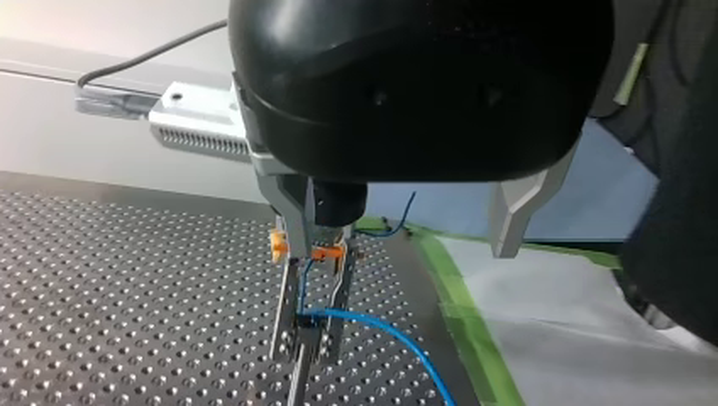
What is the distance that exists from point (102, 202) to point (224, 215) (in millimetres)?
137

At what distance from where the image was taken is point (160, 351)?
38.8 centimetres

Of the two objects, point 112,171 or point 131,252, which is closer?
point 131,252

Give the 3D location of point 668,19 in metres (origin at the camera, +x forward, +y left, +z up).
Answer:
(1.008, -0.594, 0.391)

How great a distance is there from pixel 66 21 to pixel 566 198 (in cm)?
109.9

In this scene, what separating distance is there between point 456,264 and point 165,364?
1.226 feet

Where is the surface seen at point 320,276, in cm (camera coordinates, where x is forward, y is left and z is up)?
(54.3, 4.6, -6.1)

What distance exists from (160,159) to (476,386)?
88.7cm

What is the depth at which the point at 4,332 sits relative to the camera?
37.3cm

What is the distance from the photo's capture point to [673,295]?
0.669 meters

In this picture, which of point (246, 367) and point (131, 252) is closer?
point (246, 367)

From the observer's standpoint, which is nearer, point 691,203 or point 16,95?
point 691,203

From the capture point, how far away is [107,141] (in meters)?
1.063

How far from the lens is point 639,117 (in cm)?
104.6

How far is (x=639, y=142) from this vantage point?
1.035m

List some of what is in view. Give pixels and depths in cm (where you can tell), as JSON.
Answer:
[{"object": "dark clip", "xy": [307, 327], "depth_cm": 23.8}, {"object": "blue cable", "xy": [381, 327]}]

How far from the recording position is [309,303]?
0.488m

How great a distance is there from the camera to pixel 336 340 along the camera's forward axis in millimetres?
242
